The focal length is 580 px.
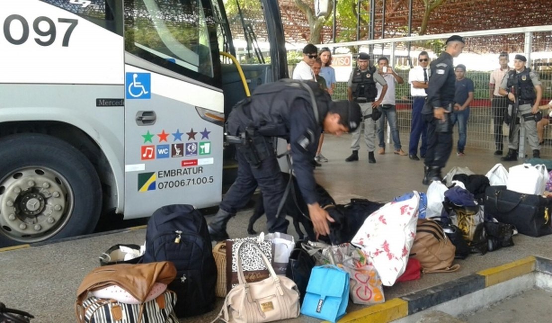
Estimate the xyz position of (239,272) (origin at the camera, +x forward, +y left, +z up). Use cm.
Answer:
(349, 22, -67)

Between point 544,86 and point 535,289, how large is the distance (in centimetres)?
615

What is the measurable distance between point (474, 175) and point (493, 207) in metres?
0.61

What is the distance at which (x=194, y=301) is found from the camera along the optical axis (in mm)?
3482

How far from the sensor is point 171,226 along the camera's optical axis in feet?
11.6

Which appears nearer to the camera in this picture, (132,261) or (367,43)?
(132,261)

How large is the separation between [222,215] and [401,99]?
815 cm

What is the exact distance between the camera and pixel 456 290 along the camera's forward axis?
4.21m

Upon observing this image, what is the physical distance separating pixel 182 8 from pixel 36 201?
2123 millimetres

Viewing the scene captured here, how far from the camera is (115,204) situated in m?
5.11

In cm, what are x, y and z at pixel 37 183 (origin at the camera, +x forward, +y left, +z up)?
(465, 193, -18)

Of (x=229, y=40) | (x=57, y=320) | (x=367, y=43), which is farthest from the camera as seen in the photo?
(x=367, y=43)

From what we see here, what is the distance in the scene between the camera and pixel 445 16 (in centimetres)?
2994

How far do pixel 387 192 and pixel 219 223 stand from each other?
10.5 feet

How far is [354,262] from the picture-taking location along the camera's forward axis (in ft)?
13.0

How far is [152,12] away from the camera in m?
5.03

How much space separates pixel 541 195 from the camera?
5.72 m

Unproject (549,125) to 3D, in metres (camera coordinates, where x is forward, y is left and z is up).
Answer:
(10.16, -4.84, 0.63)

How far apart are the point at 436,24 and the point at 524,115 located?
24.3 m

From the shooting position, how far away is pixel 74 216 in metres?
4.88

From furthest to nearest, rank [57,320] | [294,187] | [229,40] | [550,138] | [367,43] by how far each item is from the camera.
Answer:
[367,43]
[550,138]
[229,40]
[294,187]
[57,320]

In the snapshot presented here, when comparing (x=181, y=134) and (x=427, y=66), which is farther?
(x=427, y=66)

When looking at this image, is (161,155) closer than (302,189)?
No
